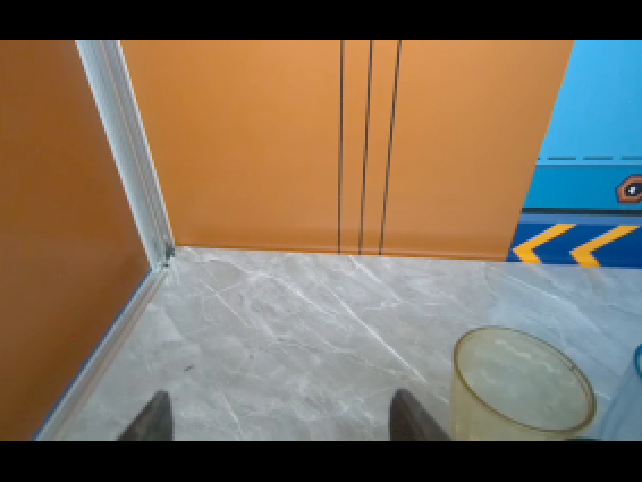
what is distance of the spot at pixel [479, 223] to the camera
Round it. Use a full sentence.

The estimated depth of the spot at pixel [479, 223] from the camera is 58cm.

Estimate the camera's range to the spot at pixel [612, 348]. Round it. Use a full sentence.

Relative to the camera, the spot at pixel [612, 348] sits at a depth of 46cm.

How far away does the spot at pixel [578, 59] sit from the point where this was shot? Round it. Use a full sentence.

The distance between the lens and the spot at pixel [578, 59] is 45cm.

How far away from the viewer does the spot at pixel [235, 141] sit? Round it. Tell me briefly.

The spot at pixel [235, 141] is at a depth of 53cm.

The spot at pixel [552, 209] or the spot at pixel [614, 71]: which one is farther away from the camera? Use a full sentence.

In terms of distance to the camera, between the spot at pixel [552, 209] and the spot at pixel [614, 71] the larger belongs to the spot at pixel [552, 209].

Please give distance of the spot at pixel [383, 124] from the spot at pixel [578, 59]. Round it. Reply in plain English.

Straight-line distance, the spot at pixel [383, 124] to the spot at pixel [578, 59]: 24cm.

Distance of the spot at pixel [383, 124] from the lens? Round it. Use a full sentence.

The spot at pixel [383, 124] lies at roughly 50cm from the camera.

